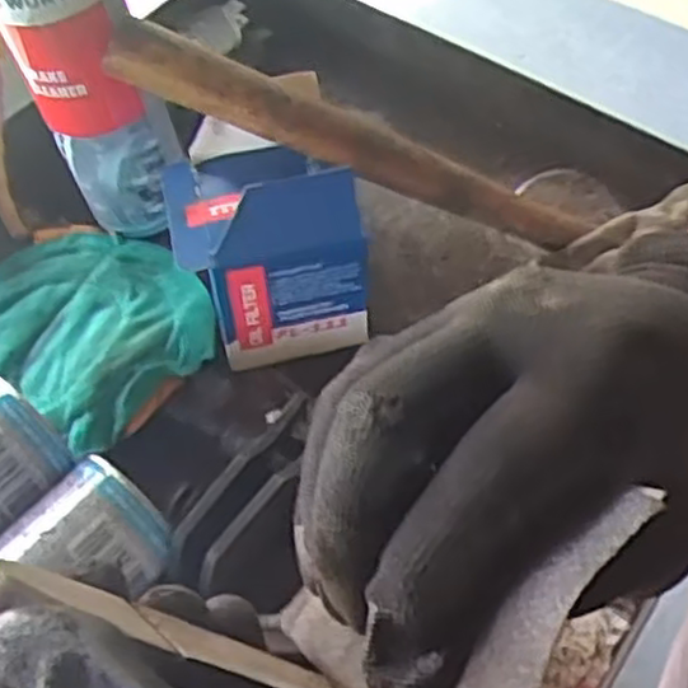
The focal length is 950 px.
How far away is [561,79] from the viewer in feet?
5.902

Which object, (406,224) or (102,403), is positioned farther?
(406,224)

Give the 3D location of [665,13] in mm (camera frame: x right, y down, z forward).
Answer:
(640, -657, 1872)

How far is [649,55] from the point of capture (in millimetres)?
1796

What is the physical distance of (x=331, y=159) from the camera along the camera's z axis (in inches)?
19.15

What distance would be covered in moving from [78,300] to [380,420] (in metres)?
0.373

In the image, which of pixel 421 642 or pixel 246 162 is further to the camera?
pixel 246 162

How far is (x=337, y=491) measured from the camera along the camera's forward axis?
20.4cm

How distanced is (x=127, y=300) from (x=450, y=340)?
355 mm

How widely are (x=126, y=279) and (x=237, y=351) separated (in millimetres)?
88

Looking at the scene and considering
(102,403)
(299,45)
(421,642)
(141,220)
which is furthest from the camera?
(299,45)

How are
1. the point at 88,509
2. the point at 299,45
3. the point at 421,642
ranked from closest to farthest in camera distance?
the point at 421,642 → the point at 88,509 → the point at 299,45

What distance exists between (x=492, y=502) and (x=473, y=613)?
0.076 feet

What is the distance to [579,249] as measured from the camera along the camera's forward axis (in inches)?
20.16

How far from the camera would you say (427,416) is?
203 mm

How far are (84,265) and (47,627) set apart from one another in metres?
0.418

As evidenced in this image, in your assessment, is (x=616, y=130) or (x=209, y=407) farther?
(x=616, y=130)

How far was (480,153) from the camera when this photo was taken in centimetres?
60.5

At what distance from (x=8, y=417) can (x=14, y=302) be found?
4.91 inches

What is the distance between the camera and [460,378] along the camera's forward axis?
0.679ft

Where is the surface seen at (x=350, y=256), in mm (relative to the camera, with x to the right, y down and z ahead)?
(3, -44, 474)

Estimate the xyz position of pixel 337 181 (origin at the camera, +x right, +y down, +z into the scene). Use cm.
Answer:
(-0.3, -7.8, 45.0)

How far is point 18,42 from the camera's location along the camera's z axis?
460mm
